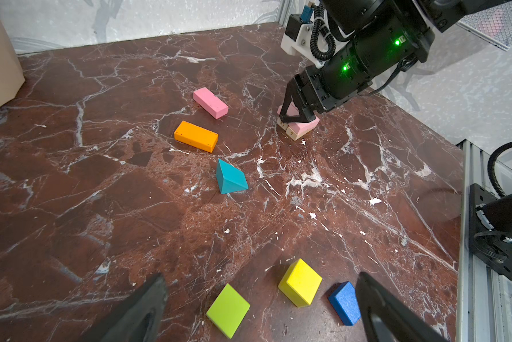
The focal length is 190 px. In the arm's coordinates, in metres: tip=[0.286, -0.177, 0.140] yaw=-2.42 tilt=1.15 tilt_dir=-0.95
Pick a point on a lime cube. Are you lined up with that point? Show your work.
Lime cube: at (228, 310)
Going straight down, the gripper lands at: (230, 310)
Gap right in the image ≈ -0.001 m
Gap up in the image ≈ 0.000 m
Image right, in the arm's axes = (cos(yaw), sin(yaw)) = (cos(-2.42), sin(-2.42)) = (-0.751, -0.661)
Image up, in the arm's axes = (-sin(yaw), cos(yaw)) = (0.661, -0.751)
Move = gap right · image right + gap up · image up = -0.001 · (-0.751, -0.661) + 0.000 · (0.661, -0.751) = (0.001, 0.001) m
Target = tip + move = (0.286, -0.177) + (0.001, 0.001) = (0.287, -0.176) m
Length of the move = √(0.001² + 0.001²) = 0.001 m
Lined up (within 0.02 m)? 0.001 < 0.02, so yes
